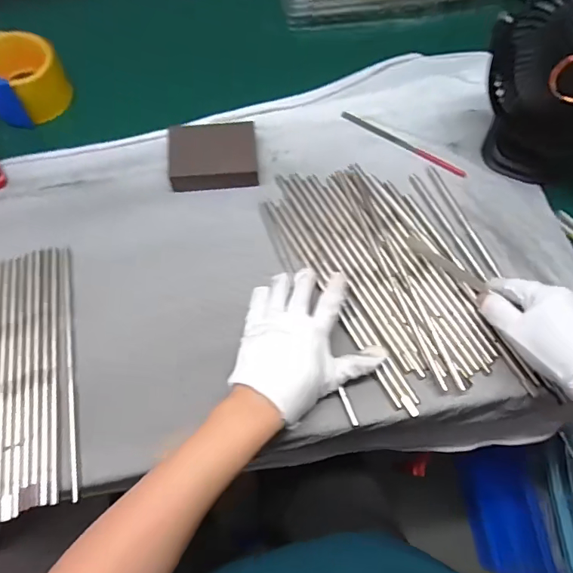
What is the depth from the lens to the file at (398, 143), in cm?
49.9
